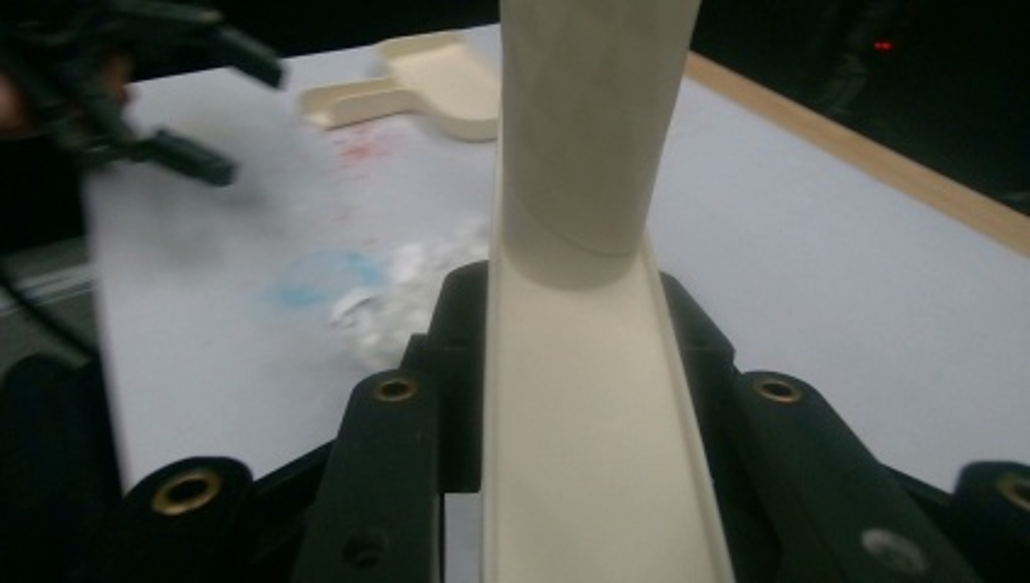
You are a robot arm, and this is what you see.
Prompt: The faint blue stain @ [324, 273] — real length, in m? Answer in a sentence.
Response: The estimated length of the faint blue stain @ [324, 273] is 0.053 metres.

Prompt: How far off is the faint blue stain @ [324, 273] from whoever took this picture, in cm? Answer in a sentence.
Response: The faint blue stain @ [324, 273] is at a depth of 29.1 centimetres.

